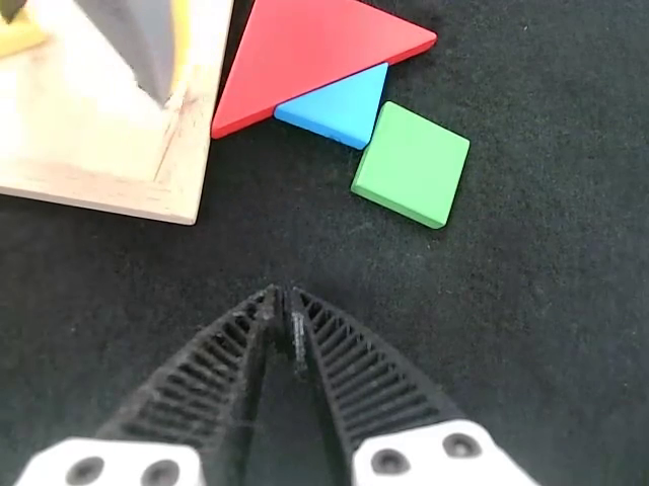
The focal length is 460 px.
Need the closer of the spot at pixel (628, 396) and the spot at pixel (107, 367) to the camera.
spot at pixel (107, 367)
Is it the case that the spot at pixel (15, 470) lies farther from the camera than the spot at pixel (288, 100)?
no
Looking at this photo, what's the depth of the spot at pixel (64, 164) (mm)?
139
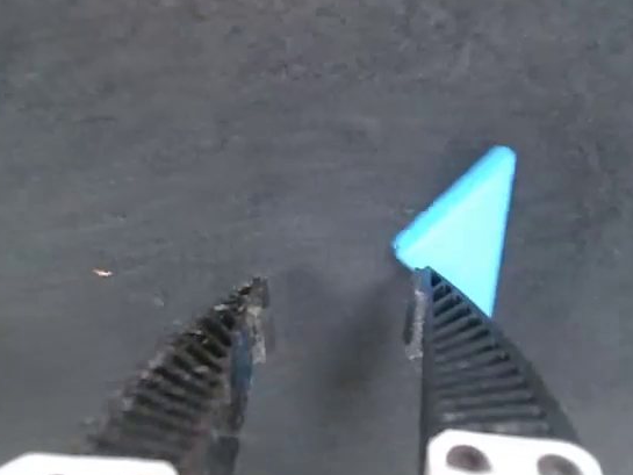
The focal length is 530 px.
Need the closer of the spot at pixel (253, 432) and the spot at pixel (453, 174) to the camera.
spot at pixel (453, 174)
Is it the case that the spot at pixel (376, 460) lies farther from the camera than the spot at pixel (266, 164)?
yes
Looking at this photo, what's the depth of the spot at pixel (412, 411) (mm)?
170
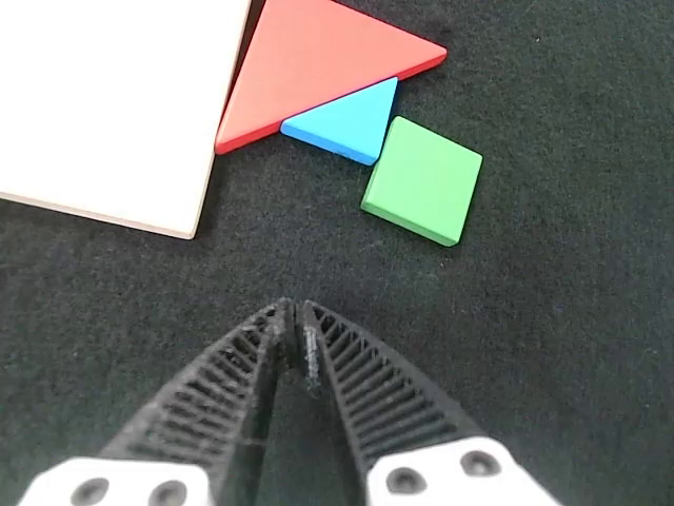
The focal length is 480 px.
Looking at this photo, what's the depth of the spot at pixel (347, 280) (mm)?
158
